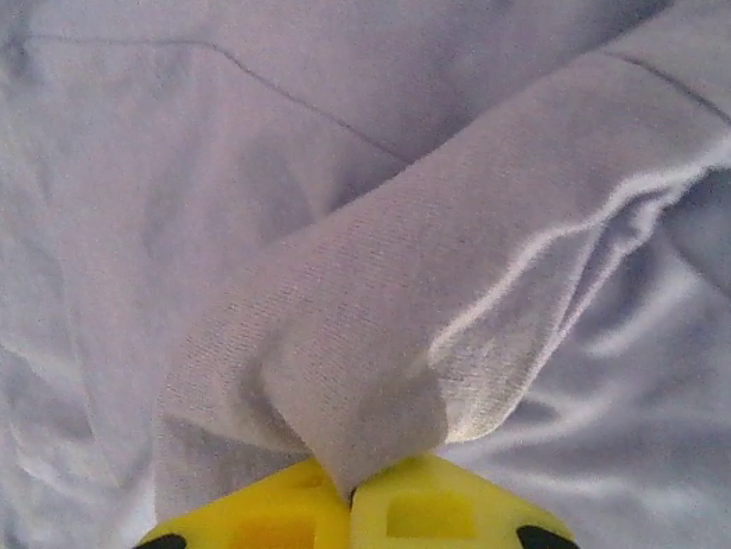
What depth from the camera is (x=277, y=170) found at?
12.9 centimetres

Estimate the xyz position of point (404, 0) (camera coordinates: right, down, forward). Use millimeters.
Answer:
(8, -56, 110)

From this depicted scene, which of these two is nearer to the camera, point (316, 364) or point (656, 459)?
point (316, 364)

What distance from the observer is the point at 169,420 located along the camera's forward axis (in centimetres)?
10.2

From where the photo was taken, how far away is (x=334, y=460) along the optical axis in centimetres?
8.1

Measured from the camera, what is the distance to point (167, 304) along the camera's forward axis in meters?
0.150

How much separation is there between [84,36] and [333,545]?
13.2 cm

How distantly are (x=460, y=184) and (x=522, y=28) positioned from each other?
1.53 inches

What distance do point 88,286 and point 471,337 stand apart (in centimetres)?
11.9

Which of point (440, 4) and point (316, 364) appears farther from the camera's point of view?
point (440, 4)

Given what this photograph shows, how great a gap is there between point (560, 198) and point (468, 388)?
34mm

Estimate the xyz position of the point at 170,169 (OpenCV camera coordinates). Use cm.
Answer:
(-5.0, -2.7, 13.7)

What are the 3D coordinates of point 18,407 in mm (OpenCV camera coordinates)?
(-118, 45, 182)

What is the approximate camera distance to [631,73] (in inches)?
3.66

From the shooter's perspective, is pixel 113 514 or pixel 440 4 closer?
pixel 440 4

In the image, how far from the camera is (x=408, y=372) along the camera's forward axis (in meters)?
0.085

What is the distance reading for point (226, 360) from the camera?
3.67 inches

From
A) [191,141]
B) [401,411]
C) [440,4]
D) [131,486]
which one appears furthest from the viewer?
[131,486]

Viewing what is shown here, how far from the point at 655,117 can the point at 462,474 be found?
65mm

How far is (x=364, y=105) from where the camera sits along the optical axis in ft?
0.389

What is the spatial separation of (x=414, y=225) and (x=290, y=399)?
3.4cm

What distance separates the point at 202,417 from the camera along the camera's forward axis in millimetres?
98

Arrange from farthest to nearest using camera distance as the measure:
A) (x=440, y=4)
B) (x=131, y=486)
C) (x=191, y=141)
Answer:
(x=131, y=486), (x=191, y=141), (x=440, y=4)
